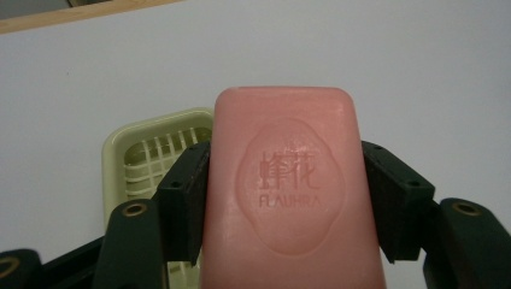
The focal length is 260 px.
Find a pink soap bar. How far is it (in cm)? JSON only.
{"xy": [289, 231], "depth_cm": 6.5}
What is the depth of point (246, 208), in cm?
6.7
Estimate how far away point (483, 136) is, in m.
0.222
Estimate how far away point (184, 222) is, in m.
0.065
